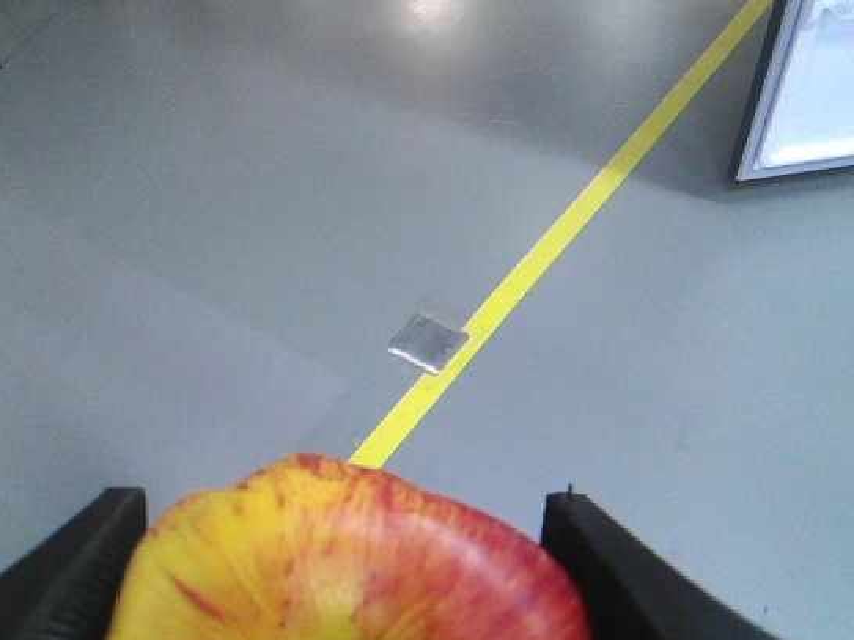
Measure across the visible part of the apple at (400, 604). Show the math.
Physical size ~ 5.1 cm
Endpoints: (118, 604), (582, 604)
Size in pixels = 582 - 118 = 464 px
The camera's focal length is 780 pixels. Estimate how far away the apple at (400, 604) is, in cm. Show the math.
Depth = focal length * physical size / size in pixels = 780 * 5.1 / 464 = 8.6 cm
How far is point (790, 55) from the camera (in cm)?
133.5
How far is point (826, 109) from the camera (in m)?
1.439
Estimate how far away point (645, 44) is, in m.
2.017
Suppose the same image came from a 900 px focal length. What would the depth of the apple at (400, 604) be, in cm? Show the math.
Depth = focal length * physical size / size in pixels = 900 * 5.1 / 464 = 9.9 cm
